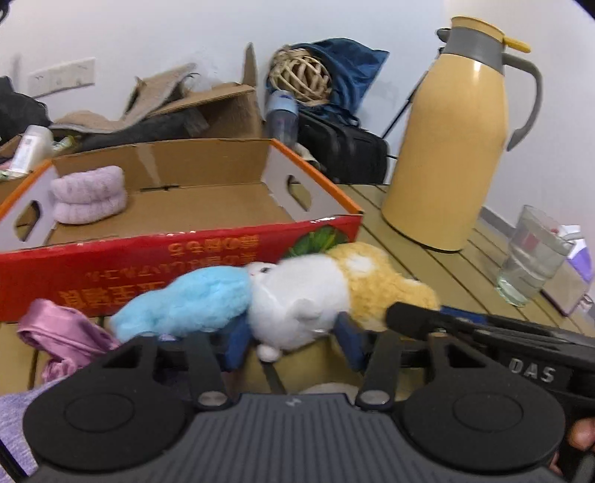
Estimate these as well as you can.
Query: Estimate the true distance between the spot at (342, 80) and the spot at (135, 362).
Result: about 84 centimeters
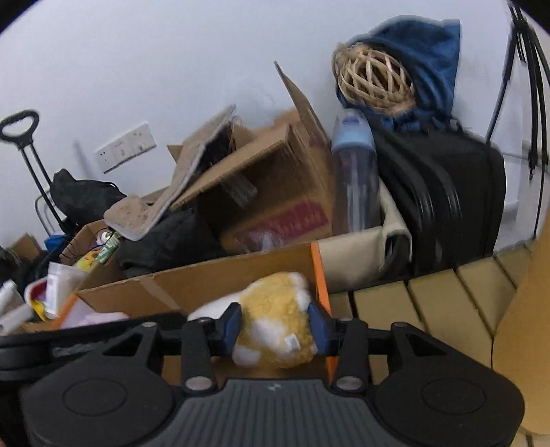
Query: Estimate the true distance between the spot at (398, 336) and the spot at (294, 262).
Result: about 14 centimeters
